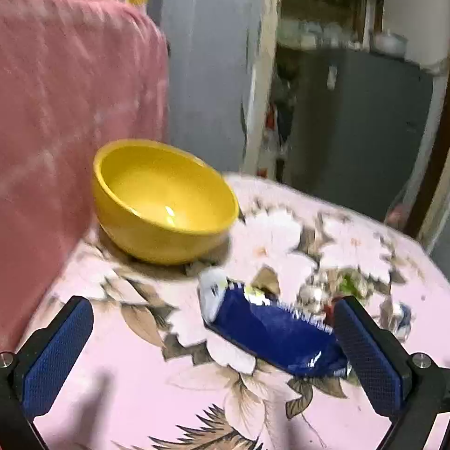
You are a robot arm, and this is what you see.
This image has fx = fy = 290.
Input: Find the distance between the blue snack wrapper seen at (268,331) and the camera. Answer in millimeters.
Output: The camera is 187 mm from the blue snack wrapper seen at (268,331).
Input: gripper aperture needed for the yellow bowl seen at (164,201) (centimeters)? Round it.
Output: 12 cm, roughly.
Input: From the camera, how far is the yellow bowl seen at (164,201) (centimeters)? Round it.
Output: Maybe 32 cm.
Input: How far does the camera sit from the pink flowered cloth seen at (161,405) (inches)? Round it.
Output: About 6 in.
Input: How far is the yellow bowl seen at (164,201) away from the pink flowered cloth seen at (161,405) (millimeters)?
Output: About 219 mm.
